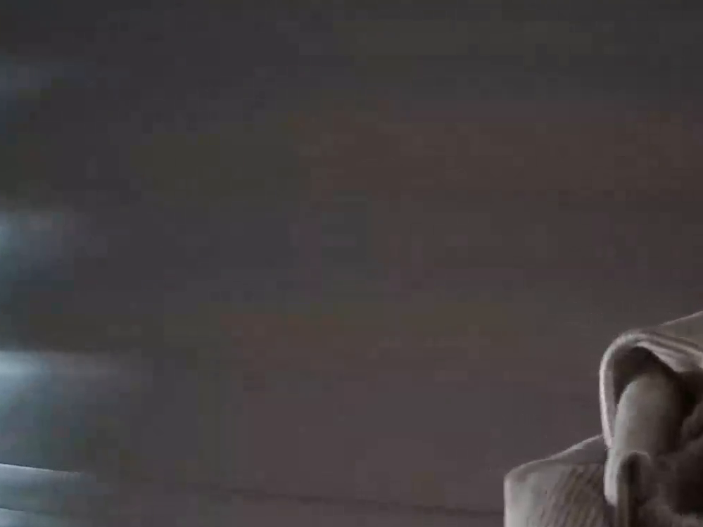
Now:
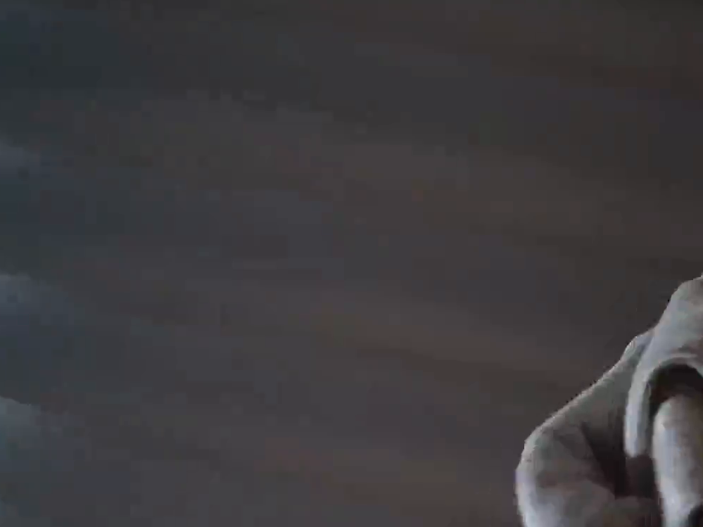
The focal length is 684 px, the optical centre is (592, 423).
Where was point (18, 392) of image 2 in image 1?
[99, 344]
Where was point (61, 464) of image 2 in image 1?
[160, 417]
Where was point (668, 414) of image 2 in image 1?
moved
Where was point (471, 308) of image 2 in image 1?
[594, 115]
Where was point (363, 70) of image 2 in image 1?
out of view
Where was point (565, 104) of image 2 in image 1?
out of view
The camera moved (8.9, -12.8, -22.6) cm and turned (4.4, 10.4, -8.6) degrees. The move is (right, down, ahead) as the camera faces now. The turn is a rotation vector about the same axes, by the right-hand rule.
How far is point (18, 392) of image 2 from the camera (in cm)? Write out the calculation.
In image 1: (99, 344)
Lens distortion: too large to triangulate
Depth by eye ≈ 108.5 cm
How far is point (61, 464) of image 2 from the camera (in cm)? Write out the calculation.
In image 1: (160, 417)
Lens distortion: too large to triangulate
Depth by eye ≈ 113.6 cm
